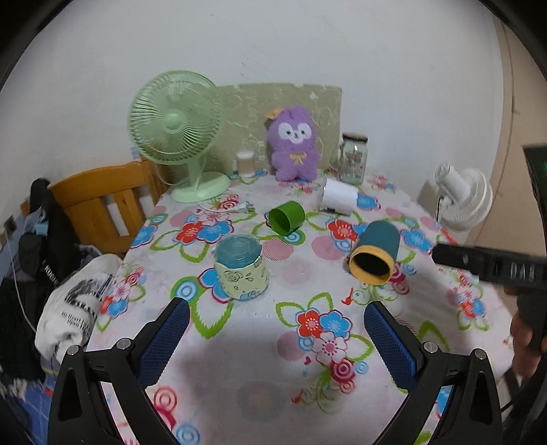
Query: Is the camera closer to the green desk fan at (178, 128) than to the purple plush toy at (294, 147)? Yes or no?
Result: yes
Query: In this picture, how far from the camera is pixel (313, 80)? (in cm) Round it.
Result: 50 centimeters
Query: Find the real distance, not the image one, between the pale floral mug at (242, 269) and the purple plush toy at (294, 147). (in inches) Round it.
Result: 16 inches
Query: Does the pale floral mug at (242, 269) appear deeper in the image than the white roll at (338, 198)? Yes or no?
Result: no
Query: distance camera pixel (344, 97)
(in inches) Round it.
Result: 21 inches
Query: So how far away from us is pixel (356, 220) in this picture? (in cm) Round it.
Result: 42 centimeters
